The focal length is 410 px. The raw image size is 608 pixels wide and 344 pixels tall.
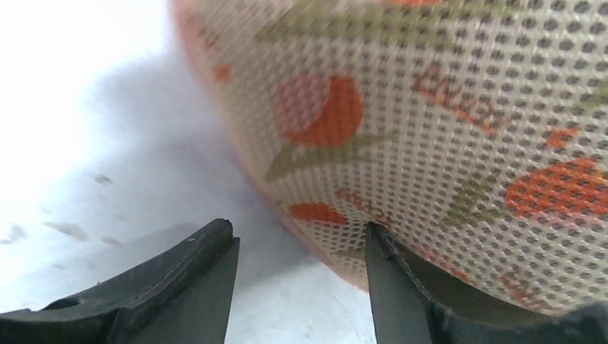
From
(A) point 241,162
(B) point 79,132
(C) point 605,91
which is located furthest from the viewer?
(A) point 241,162

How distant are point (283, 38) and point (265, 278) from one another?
0.104 m

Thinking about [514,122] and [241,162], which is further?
[241,162]

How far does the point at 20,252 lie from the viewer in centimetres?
13.7

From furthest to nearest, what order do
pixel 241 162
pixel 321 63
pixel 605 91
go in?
pixel 241 162 > pixel 321 63 > pixel 605 91

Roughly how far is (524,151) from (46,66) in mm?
140

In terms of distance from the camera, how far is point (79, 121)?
13.7 centimetres

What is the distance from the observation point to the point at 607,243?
0.098m

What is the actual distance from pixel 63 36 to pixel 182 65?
37mm

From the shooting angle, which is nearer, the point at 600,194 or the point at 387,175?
the point at 600,194

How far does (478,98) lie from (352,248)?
3.15 inches

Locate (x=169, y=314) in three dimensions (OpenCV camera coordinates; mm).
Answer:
(-27, 29, 82)

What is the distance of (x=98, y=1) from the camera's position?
0.435 feet

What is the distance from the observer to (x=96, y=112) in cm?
13.8

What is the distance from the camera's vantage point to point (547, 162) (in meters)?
0.094

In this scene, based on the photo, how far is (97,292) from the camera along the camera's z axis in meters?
0.082

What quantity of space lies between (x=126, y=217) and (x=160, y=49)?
60mm

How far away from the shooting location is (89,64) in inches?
5.30

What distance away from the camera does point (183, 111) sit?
149 mm

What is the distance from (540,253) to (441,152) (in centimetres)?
3.9

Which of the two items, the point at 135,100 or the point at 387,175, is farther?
the point at 135,100

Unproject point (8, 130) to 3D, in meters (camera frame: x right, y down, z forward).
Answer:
(-0.093, -0.013, 0.129)

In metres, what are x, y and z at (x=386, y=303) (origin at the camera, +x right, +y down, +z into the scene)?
(0.021, 0.033, 0.101)
